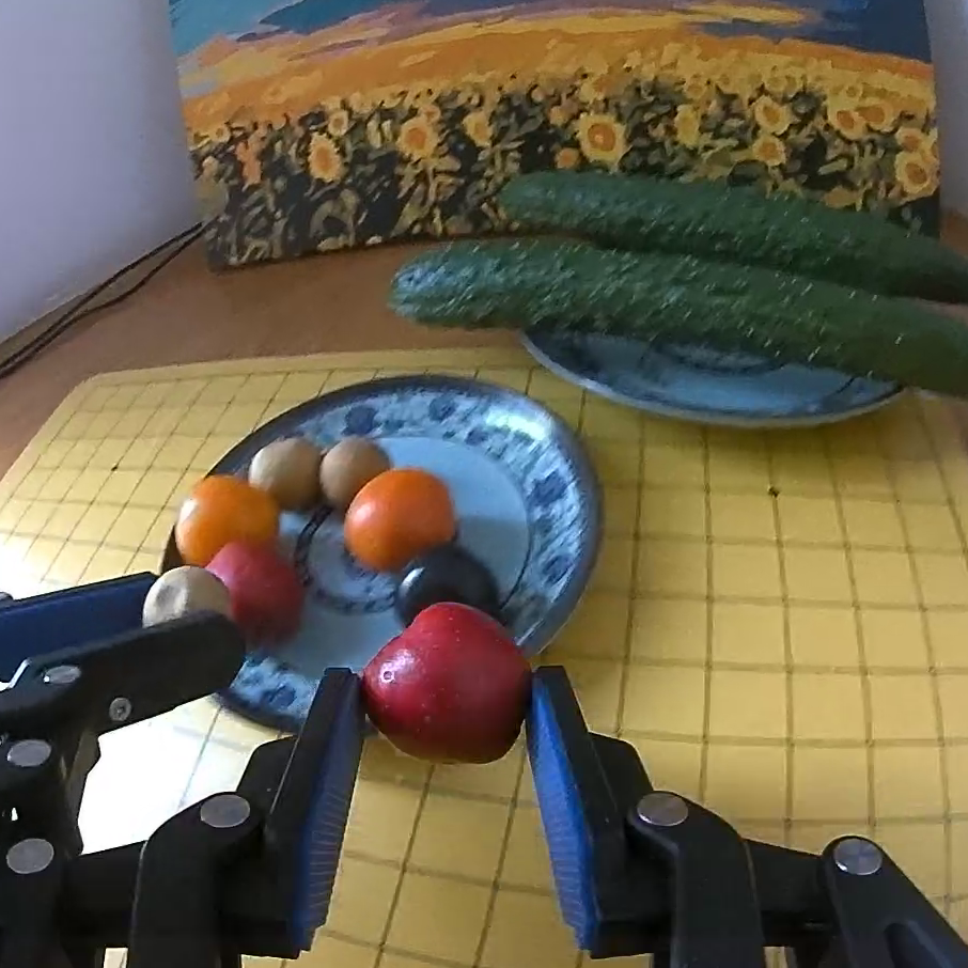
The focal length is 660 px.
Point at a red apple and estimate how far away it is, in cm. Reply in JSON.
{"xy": [449, 688], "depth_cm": 11.1}
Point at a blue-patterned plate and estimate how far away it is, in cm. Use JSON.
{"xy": [669, 379], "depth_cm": 24.0}
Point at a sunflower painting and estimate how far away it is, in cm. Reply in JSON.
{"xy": [420, 3], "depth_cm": 30.9}
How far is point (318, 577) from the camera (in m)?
0.21
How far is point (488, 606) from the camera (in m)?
0.18
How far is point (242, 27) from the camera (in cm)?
33.3
